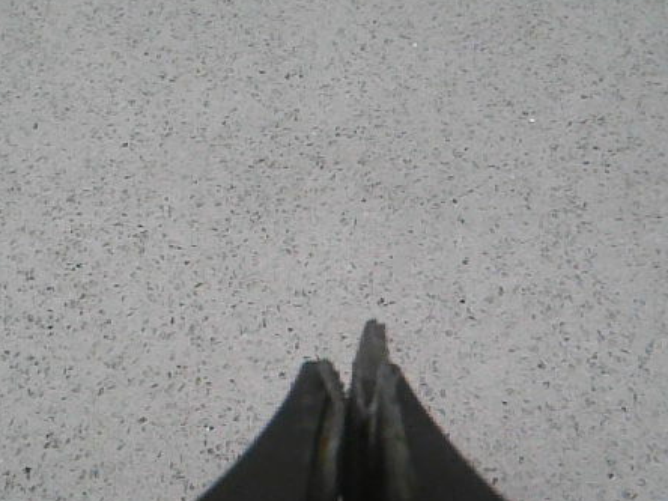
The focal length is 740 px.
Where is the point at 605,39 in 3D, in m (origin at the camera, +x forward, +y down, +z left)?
(0.386, -0.111, -0.143)

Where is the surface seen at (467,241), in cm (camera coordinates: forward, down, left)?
(31.8, -0.4, -5.8)

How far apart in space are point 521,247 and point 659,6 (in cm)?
18.4

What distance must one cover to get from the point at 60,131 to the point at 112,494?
0.617ft

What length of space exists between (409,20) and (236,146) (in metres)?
0.126

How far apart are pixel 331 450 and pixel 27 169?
1.000 ft

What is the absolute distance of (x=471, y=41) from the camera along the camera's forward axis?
15.43 inches

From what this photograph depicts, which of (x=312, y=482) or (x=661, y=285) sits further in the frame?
(x=661, y=285)

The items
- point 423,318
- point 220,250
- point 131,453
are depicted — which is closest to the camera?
point 131,453

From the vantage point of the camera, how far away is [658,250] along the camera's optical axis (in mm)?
309

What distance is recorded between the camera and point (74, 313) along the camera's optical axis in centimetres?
31.0

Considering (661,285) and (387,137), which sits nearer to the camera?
(661,285)

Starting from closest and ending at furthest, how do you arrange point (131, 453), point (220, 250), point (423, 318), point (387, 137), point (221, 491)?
point (221, 491)
point (131, 453)
point (423, 318)
point (220, 250)
point (387, 137)

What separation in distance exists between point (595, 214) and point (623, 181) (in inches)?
0.96

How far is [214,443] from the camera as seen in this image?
0.274 m

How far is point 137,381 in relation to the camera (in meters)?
0.291

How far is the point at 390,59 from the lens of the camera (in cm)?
38.8

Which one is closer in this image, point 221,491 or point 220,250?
point 221,491

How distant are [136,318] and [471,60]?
0.213 m

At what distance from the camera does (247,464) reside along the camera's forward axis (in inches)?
3.42

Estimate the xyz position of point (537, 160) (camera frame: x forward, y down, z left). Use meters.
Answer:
(0.342, -0.042, -0.095)

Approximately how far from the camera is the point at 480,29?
39.7cm

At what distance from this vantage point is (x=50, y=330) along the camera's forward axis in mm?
306
